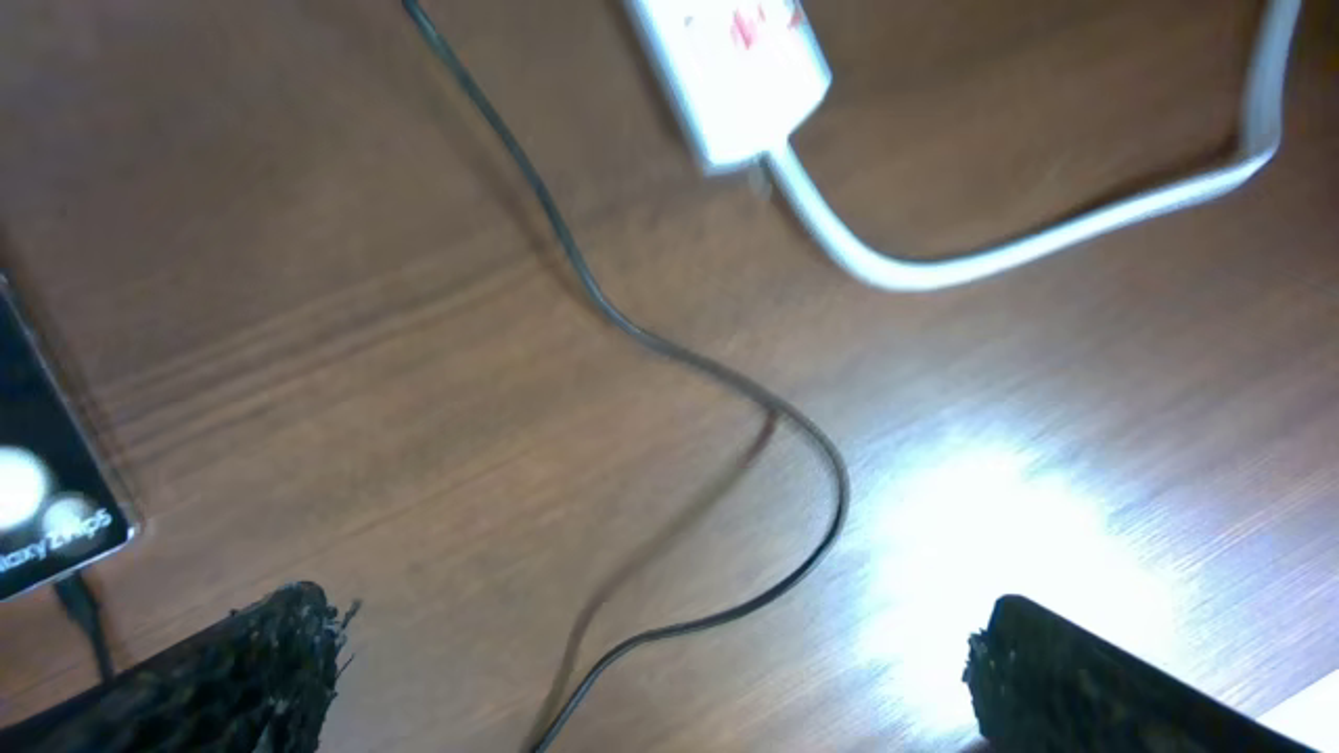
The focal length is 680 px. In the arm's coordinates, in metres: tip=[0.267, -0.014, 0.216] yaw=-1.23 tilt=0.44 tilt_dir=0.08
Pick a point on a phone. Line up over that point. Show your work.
Phone: at (67, 521)
Spot straight below the gripper: (606, 448)
Gap right in the picture ≈ -0.231 m
Gap up in the picture ≈ -0.030 m
Picture right, in the arm's axes = (cos(yaw), sin(yaw)) = (cos(-1.23), sin(-1.23)) = (0.334, -0.942)
Picture up, in the arm's axes = (-sin(yaw), cos(yaw)) = (0.942, 0.334)
Move = gap right * picture right + gap up * picture up = -0.231 * (0.334, -0.942) + (-0.030) * (0.942, 0.334) = (-0.105, 0.208) m
New position = tip + move = (0.267, -0.014) + (-0.105, 0.208) = (0.162, 0.194) m
Distance to move = sqrt((-0.105)^2 + 0.208^2) = 0.233 m
Lined up before the move (within 0.02 m)? 0.233 >= 0.02, so no
